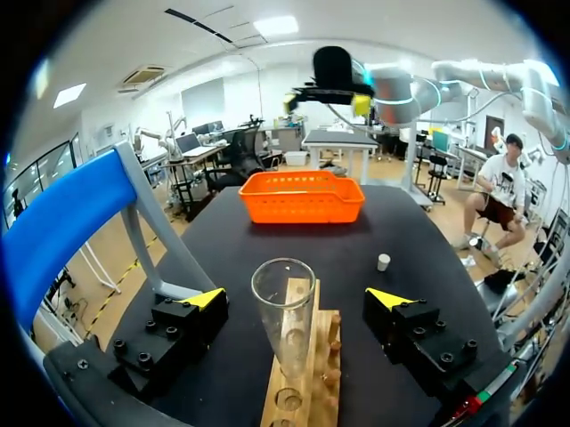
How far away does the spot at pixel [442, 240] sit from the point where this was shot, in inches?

Around 14.3 inches.

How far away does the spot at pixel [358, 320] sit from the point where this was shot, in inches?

Around 9.3 inches.

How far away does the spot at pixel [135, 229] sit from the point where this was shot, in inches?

Around 7.9 inches.

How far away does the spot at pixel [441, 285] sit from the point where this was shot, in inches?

Around 10.2 inches.

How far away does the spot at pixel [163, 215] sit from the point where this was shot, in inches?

Around 7.3 inches.

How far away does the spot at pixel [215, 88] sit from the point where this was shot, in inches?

Around 165.1 inches.

